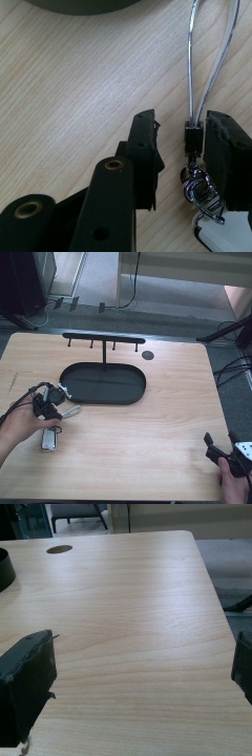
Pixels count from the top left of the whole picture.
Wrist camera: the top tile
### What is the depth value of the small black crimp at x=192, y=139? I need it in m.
0.098 m

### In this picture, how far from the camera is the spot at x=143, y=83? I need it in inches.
4.9 in

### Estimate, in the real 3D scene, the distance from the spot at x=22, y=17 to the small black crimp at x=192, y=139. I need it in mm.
117 mm

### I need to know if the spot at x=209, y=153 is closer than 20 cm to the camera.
yes

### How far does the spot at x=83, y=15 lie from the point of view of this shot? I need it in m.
0.128 m

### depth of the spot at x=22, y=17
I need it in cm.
13.7 cm

